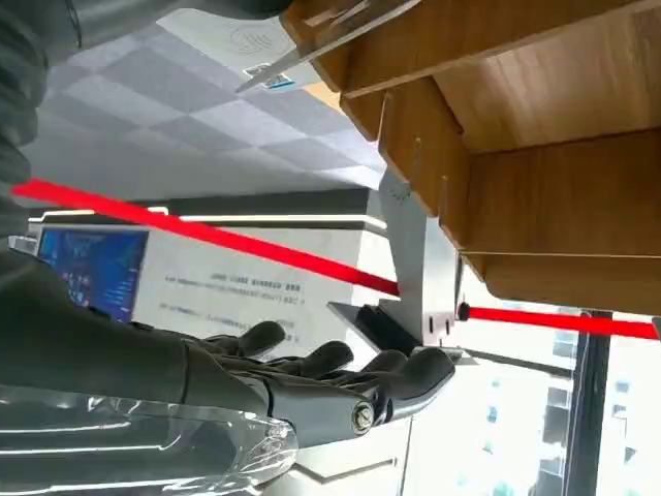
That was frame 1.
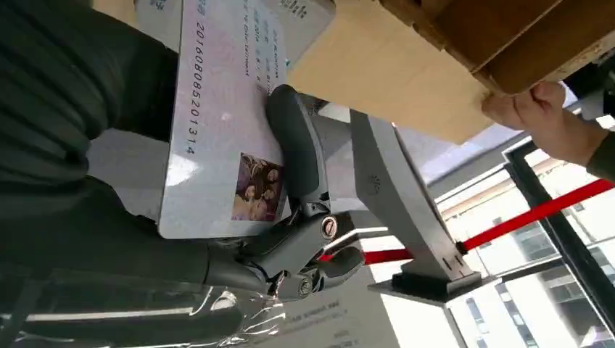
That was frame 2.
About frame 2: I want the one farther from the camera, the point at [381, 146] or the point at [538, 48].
The point at [381, 146], I'd say.
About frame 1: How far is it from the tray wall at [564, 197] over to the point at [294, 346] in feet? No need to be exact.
My estimate is 11 ft.
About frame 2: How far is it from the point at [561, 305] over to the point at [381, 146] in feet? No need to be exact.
The distance is about 8 ft.
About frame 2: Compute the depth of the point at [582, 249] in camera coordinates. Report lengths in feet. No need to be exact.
About 8 ft.
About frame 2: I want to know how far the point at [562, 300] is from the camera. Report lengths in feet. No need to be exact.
I'd estimate 9 ft.
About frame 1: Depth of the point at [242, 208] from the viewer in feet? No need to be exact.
Roughly 13 ft.
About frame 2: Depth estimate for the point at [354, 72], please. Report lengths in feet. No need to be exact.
The camera is 1 ft from the point at [354, 72].
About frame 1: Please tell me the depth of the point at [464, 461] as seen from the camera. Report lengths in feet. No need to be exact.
About 11 ft.
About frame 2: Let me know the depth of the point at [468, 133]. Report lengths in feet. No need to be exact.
That's 2 ft.
